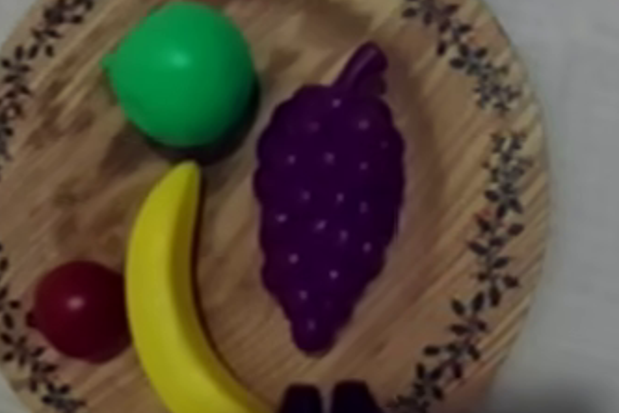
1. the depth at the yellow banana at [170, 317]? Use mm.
333
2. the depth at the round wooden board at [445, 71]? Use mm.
336
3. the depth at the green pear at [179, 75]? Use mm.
310
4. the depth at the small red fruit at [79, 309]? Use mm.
339
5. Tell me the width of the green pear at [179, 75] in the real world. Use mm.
69
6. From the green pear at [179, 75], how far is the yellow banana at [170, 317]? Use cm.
11.2
